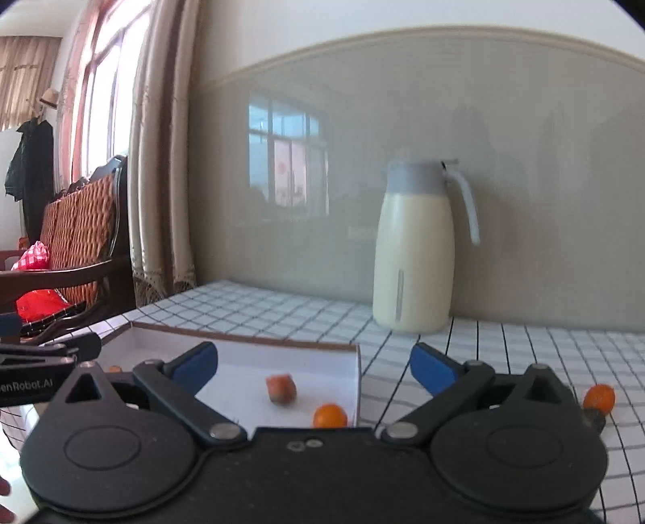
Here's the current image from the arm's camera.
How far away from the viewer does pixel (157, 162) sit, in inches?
27.0 in.
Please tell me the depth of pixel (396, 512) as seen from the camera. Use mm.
35 mm.
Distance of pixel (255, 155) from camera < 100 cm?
Yep.
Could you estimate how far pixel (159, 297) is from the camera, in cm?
74.2 cm.
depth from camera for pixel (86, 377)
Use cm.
6.6 cm.
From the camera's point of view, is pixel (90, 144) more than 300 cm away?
Nope.
